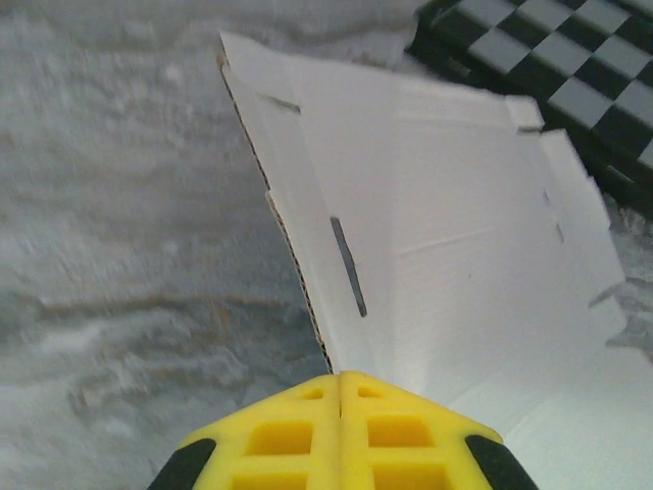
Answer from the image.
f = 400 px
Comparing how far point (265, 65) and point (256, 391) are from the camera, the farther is point (256, 391).
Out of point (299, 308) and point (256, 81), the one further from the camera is point (299, 308).
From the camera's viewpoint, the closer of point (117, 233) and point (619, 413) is point (619, 413).
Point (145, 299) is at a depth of 26.2 cm.
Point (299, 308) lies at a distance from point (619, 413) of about 20.5 cm.
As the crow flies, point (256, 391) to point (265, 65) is 18.3 cm.
